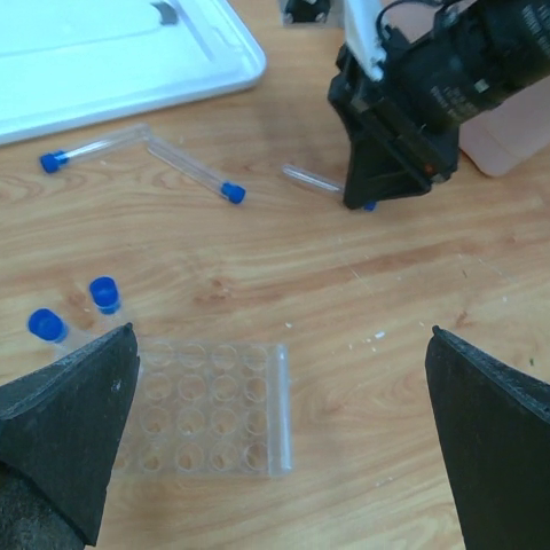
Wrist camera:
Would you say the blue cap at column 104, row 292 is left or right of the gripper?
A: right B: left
B

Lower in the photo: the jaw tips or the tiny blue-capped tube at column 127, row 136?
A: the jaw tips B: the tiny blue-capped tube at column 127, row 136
A

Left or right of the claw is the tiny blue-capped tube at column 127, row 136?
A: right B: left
B

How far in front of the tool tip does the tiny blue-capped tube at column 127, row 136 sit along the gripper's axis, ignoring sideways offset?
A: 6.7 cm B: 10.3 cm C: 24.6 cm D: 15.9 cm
C

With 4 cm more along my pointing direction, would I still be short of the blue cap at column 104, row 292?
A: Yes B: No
A

